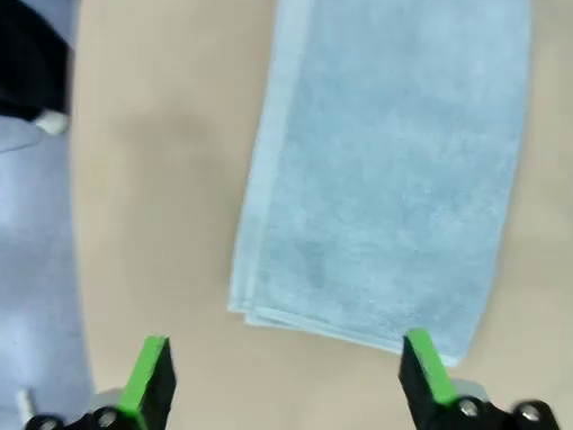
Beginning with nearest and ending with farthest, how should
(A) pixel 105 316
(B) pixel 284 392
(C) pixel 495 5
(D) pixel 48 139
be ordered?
(C) pixel 495 5
(B) pixel 284 392
(A) pixel 105 316
(D) pixel 48 139

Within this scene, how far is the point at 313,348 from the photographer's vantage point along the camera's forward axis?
0.288 meters

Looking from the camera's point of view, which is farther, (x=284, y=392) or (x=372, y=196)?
(x=284, y=392)

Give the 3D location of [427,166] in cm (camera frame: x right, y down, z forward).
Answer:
(9.3, -3.3, 26.0)

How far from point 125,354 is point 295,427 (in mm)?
157

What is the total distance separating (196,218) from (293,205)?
7.3cm

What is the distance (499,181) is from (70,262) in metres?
1.448

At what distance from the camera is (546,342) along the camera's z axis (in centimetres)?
25.5

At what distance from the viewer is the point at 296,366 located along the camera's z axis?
0.958ft

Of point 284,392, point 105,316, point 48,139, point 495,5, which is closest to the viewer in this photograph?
point 495,5

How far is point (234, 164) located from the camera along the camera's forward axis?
0.284 metres

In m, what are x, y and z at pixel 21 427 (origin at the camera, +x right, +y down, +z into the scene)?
(-1.318, 1.039, 1.524)

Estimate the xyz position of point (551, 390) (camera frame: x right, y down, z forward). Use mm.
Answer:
(212, 138, 256)

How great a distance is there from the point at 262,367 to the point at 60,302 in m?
1.385

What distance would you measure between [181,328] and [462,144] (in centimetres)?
24.8

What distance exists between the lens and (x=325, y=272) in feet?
0.919

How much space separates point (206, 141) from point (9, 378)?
1918 millimetres

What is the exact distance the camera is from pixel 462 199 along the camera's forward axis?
25.8 cm

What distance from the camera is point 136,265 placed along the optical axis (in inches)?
12.14

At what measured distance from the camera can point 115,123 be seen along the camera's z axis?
29.9 centimetres

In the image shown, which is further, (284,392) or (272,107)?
(284,392)

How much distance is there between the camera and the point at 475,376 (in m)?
0.268

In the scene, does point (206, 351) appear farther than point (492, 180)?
Yes
